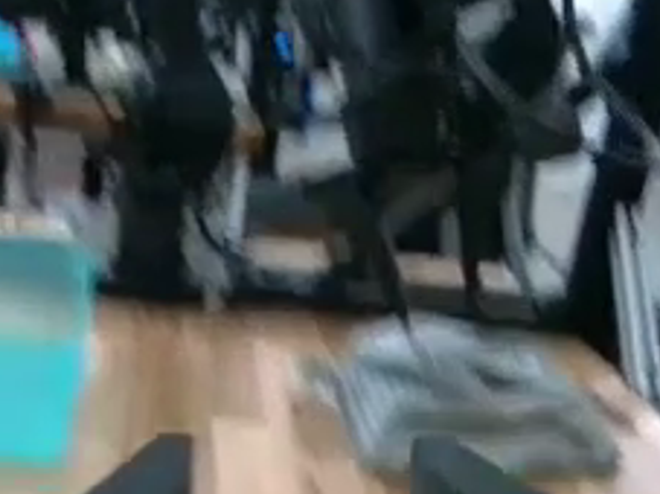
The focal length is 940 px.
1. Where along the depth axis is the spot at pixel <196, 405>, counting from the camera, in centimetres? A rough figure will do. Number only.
57
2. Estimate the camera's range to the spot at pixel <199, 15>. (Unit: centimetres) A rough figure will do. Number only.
70
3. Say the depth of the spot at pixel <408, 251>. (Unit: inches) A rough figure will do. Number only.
22
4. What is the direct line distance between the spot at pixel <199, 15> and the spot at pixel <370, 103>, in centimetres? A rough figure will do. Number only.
21
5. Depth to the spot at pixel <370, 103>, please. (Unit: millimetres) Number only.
544
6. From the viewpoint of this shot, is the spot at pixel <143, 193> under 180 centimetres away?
Yes.
